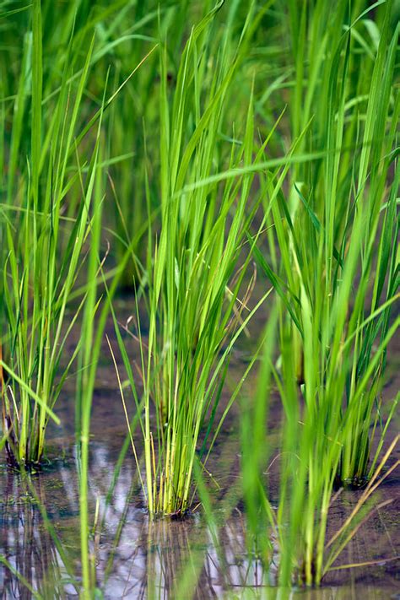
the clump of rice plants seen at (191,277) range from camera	44.3 in.
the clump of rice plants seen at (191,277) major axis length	18.9 in.
